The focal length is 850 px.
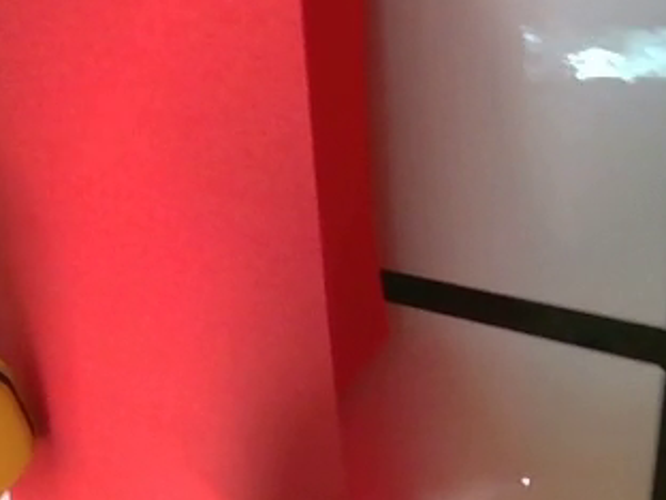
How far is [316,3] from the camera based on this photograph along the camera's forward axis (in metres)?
0.089

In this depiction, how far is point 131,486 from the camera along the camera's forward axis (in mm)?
126

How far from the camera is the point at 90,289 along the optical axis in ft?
0.404

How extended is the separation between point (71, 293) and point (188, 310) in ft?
0.092

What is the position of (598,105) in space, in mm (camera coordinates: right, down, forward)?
(25, -14, 83)

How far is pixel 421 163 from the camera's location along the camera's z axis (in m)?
0.097

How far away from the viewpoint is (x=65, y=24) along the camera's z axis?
0.115m

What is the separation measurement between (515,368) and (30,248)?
80 mm

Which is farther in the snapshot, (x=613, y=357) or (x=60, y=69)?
(x=60, y=69)

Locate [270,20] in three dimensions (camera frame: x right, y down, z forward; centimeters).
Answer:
(-0.7, -2.4, 9.1)

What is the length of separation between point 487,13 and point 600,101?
0.015 metres

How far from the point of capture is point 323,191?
0.302 feet

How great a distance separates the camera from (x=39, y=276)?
0.132 metres

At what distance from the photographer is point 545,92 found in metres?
0.086

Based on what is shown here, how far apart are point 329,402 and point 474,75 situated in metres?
0.039

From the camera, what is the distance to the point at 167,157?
10.5cm

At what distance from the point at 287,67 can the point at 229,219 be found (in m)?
0.020

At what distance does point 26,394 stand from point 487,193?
0.304 ft

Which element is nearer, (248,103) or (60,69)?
(248,103)

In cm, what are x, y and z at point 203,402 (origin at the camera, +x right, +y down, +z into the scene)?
(-1.7, 2.0, 11.0)

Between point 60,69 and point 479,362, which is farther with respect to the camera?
point 60,69
